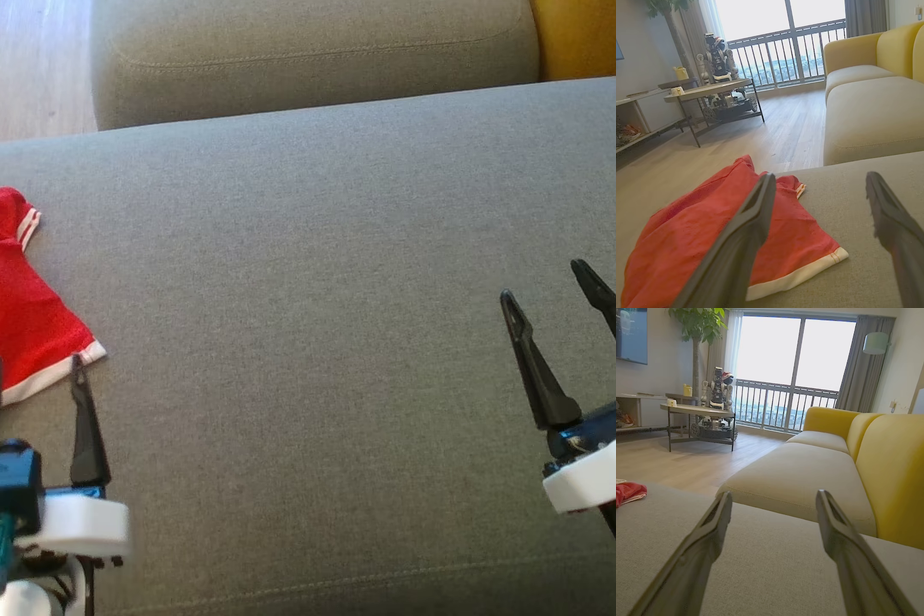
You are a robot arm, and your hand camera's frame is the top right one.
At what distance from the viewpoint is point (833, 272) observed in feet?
0.797

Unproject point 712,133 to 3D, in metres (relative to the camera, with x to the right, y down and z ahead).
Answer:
(-0.584, -0.213, 2.568)

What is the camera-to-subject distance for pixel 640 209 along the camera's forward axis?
140.9 cm

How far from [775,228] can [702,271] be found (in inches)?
8.77

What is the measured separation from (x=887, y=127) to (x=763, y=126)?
1.798 meters

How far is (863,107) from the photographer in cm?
87.4

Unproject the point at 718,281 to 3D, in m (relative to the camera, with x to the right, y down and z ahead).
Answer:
(-0.014, 0.035, 0.064)

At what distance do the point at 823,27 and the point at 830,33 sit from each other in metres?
0.144

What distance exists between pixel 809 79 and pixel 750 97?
135.9 cm

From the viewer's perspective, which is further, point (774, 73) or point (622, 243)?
point (774, 73)

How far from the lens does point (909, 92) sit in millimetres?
943

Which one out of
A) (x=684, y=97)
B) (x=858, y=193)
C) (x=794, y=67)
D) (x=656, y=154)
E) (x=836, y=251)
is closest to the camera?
(x=836, y=251)

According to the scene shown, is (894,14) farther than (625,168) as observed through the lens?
Yes

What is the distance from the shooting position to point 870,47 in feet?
8.133

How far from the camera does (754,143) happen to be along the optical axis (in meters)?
1.939

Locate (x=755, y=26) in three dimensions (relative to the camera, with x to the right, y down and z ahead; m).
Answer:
(-0.230, -2.088, 3.878)

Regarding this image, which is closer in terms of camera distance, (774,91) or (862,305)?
(862,305)

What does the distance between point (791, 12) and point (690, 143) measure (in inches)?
106.47

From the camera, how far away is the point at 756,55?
4.052m

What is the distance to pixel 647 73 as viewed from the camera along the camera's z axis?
3025mm

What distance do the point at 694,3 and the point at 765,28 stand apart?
1.090 meters

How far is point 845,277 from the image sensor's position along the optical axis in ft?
0.760

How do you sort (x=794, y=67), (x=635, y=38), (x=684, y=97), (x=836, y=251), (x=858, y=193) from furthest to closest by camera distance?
(x=794, y=67), (x=635, y=38), (x=684, y=97), (x=858, y=193), (x=836, y=251)
